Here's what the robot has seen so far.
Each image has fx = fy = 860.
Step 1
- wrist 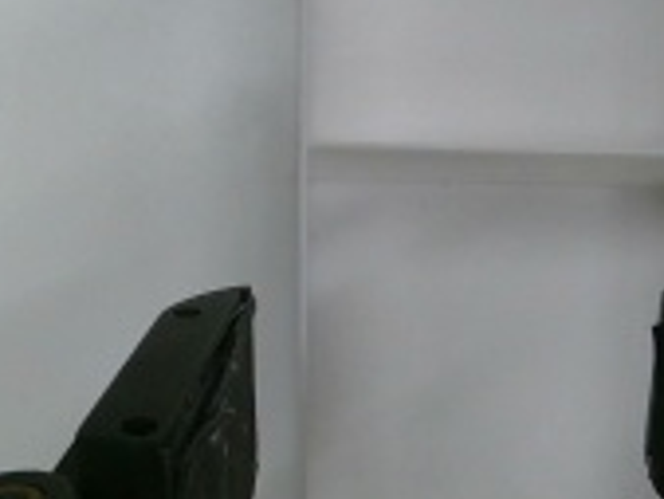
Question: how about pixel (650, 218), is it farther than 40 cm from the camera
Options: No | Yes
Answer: No

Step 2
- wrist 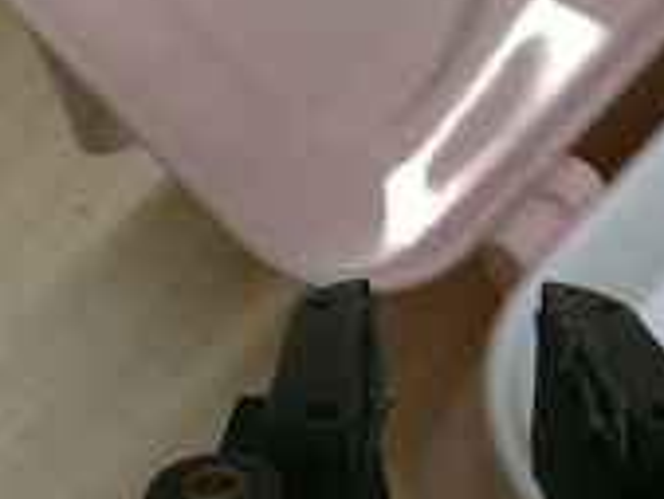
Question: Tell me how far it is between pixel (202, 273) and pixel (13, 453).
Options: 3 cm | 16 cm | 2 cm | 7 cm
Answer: 7 cm

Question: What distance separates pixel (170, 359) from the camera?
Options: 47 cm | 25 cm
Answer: 25 cm

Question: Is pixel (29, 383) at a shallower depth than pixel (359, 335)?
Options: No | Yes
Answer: No

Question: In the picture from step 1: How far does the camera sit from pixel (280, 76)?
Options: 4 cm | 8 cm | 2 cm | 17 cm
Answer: 17 cm

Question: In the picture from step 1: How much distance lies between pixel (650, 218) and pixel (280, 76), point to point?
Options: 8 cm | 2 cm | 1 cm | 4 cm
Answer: 8 cm

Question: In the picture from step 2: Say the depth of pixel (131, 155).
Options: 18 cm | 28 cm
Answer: 28 cm

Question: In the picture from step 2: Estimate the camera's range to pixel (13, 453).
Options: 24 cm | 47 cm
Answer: 24 cm

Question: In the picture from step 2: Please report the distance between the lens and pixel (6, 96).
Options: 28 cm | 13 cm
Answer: 28 cm

